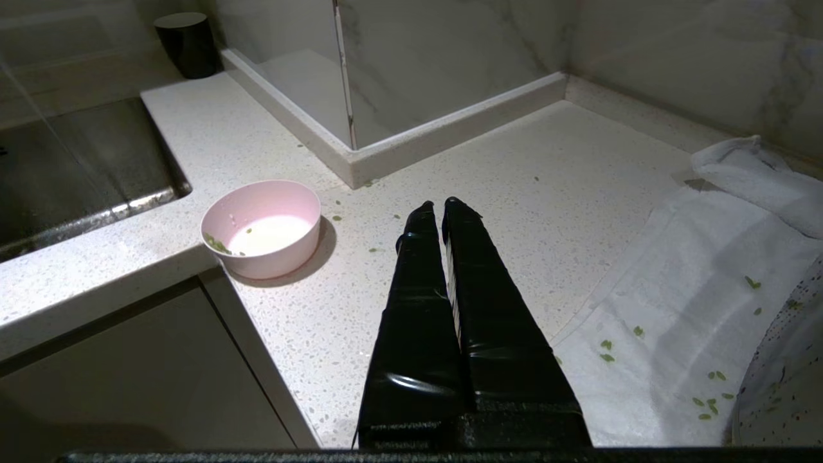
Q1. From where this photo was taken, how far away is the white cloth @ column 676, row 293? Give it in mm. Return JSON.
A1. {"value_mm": 390}

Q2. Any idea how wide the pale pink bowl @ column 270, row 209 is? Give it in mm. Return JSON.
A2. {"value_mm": 123}

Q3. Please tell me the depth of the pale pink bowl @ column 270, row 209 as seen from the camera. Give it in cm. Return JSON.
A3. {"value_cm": 48.0}

